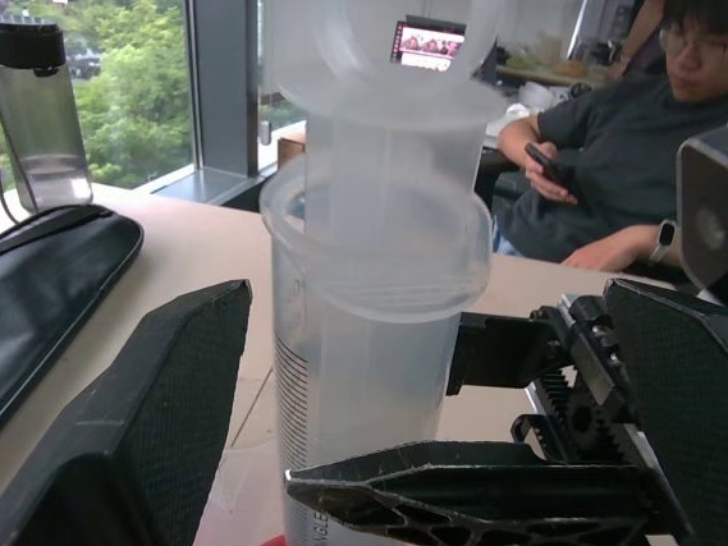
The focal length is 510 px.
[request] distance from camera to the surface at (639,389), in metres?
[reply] 0.088 metres
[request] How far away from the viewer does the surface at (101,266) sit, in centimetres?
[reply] 42.0 centimetres
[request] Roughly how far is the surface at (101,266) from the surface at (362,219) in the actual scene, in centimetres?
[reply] 39.1 centimetres
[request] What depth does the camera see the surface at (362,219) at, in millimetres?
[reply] 91 millimetres
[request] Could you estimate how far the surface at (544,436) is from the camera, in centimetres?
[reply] 13.2 centimetres
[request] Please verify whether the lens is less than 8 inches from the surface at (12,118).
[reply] no
